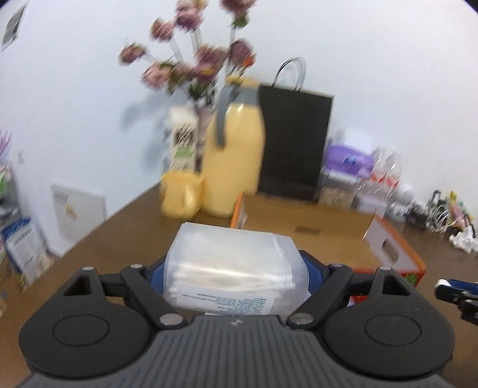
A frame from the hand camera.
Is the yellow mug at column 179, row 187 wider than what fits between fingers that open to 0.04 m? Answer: yes
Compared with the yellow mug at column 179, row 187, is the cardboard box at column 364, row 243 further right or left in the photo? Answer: right
